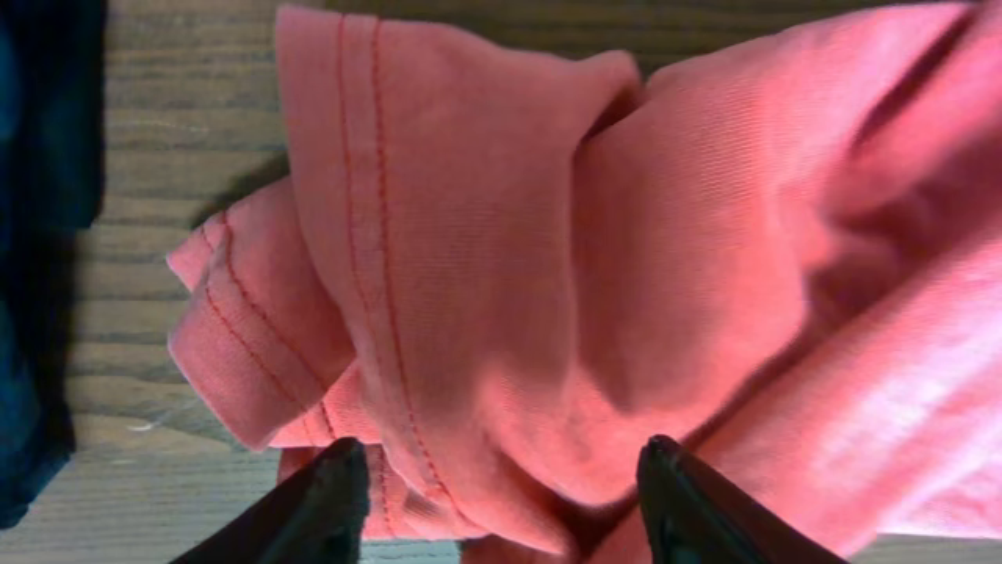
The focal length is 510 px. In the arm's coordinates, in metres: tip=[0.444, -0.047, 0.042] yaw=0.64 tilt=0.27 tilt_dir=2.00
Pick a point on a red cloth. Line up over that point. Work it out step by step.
Red cloth: at (572, 259)
Spot straight below the gripper: (497, 444)
Error right in the image: about 0.015 m
Error up in the image: about 0.036 m
Image right, in the arm's axes = (cos(yaw), sin(yaw)) = (cos(0.64), sin(0.64)) = (0.802, 0.597)
Image up, in the arm's axes = (-sin(yaw), cos(yaw)) = (-0.597, 0.802)
Move = error right * image right + error up * image up = 0.015 * (0.802, 0.597) + 0.036 * (-0.597, 0.802) = (-0.009, 0.038) m
New position = tip + move = (0.444, -0.047) + (-0.009, 0.038) = (0.435, -0.009) m
Distance to move = sqrt((-0.009)^2 + 0.038^2) = 0.039 m
Lined up before the move (within 0.02 m)? 0.039 >= 0.02, so no
